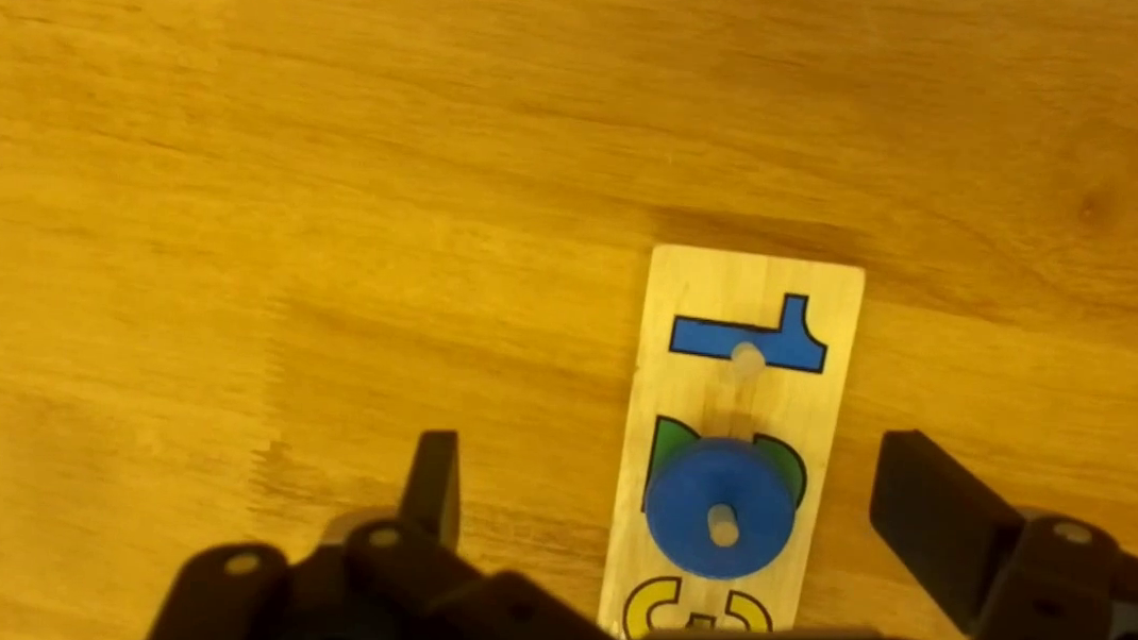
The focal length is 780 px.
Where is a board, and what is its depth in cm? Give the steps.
Position in the image: (731, 418)
Edge pixels: (625, 436), (827, 467)
Span in the image = √((827 - 625)² + (467 - 436)²) = 204 px
True span ≈ 5.5 cm
Distance = focal length × true span / span in the image = 780 × 5.5 / 204 = 21.0 cm
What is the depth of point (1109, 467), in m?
0.202
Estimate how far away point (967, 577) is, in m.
0.129
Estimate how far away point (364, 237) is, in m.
0.219
